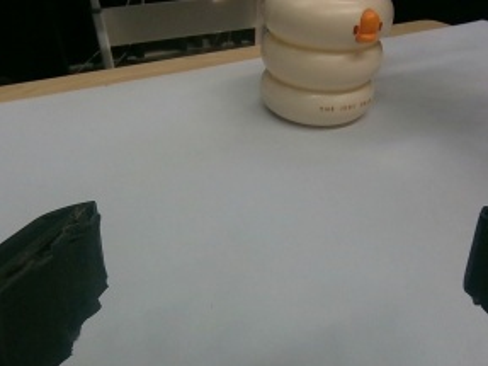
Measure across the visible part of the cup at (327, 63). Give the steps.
Actual size ~ 9.3 cm
Edge pixels: (264, 63), (380, 63)
Size in the image = 380 - 264 = 116 px
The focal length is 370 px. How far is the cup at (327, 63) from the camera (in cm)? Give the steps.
Distance from the camera = focal length * actual size / size in the image = 370 * 9.3 / 116 = 29.7 cm
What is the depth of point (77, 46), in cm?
153.7
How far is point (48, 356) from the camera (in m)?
0.067
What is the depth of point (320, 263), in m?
0.207
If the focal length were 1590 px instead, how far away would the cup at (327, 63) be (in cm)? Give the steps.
Distance from the camera = focal length * actual size / size in the image = 1590 * 9.3 / 116 = 127.5 cm
